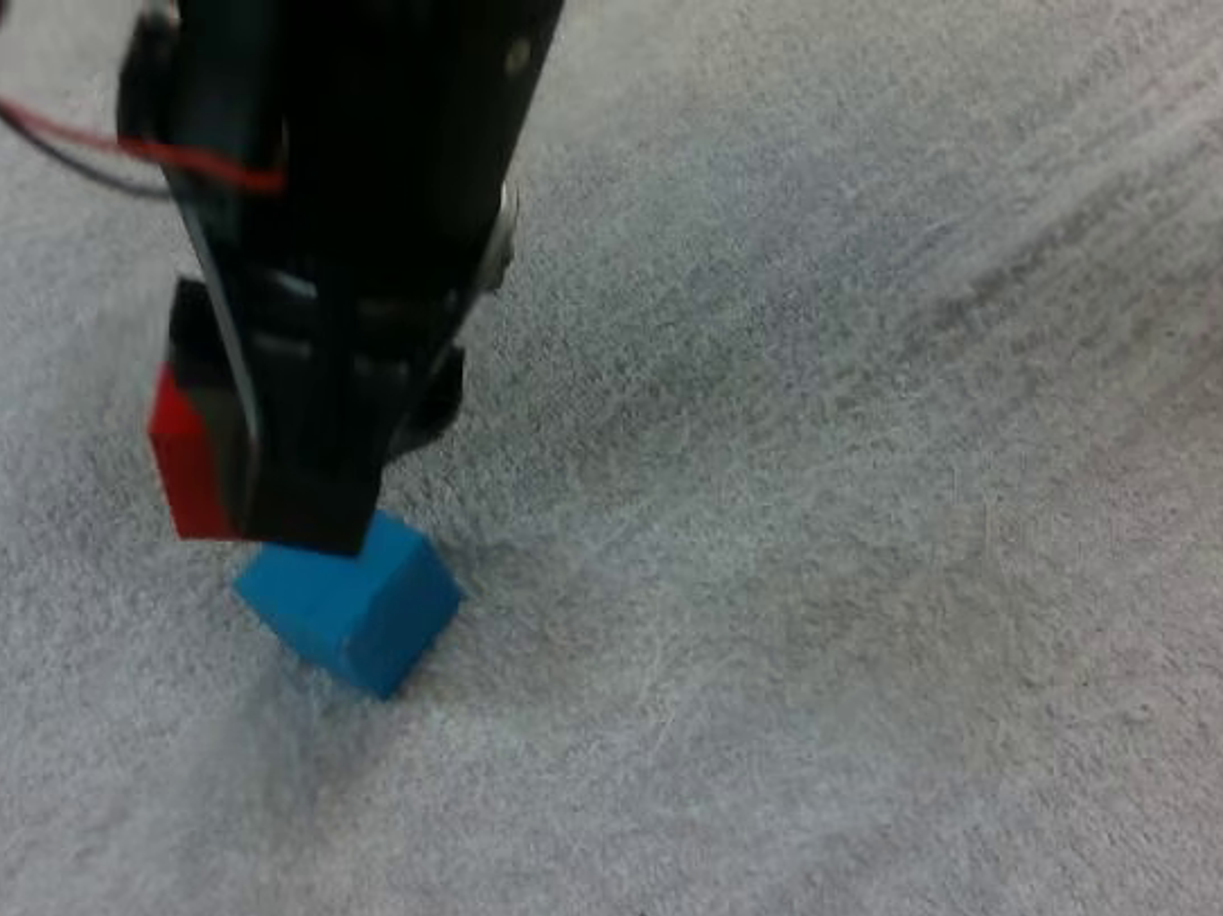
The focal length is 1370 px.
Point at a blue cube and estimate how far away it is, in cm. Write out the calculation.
Location: (362, 614)
Endpoints: (300, 655), (404, 524)
Size in pixels = sqrt((404 - 300)^2 + (655 - 524)^2) = 167 px
True size ≈ 3.7 cm
Distance = focal length * true size / size in pixels = 1370 * 3.7 / 167 = 30.4 cm
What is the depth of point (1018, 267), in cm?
34.2
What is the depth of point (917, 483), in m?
0.316
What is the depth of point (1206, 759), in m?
0.281
